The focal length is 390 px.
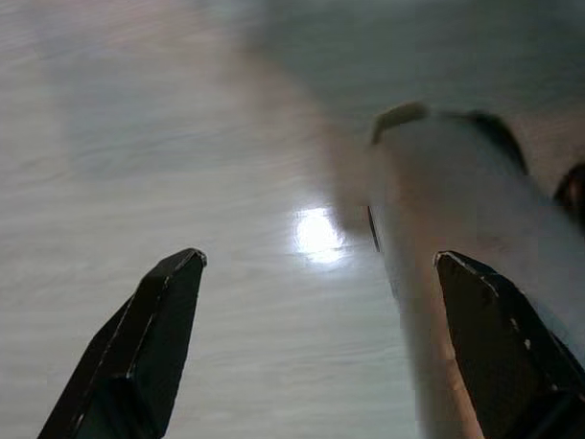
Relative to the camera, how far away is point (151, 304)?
0.079 meters

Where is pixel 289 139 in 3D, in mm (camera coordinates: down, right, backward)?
(-107, -4, -524)

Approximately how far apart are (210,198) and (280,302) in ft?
0.597

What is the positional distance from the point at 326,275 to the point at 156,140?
0.993 feet

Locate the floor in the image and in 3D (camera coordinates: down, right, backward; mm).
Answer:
(129, 135), at (-115, -223, -539)

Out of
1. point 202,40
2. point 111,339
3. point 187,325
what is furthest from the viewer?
point 202,40

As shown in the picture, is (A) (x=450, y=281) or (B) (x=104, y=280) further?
(B) (x=104, y=280)

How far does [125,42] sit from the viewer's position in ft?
1.683

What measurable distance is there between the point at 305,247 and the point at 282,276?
0.180ft

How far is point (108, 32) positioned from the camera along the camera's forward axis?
20.16 inches

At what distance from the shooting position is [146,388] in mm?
72

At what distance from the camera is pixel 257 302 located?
580mm

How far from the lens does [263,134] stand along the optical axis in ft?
1.722

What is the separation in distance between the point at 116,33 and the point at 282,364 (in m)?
0.522

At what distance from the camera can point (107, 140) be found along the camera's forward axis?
54.3cm

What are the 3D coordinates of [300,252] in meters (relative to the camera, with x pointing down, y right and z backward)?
(0.047, 0.012, -0.560)

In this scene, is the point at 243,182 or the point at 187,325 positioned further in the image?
the point at 243,182

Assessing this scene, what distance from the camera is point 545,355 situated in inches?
2.71
